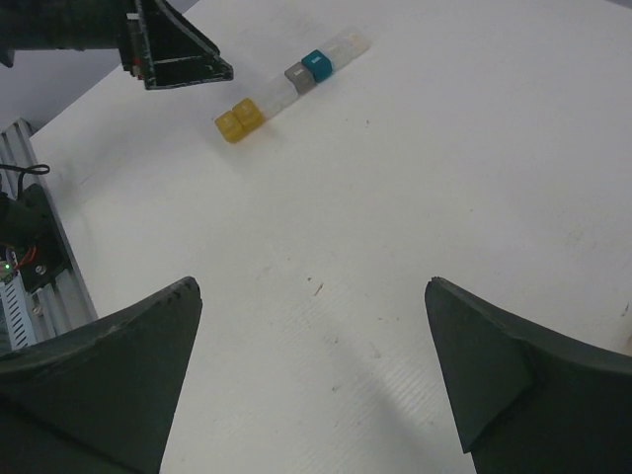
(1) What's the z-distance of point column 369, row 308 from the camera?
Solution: 37.5 cm
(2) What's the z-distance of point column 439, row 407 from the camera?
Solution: 32.2 cm
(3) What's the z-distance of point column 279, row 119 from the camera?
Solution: 51.7 cm
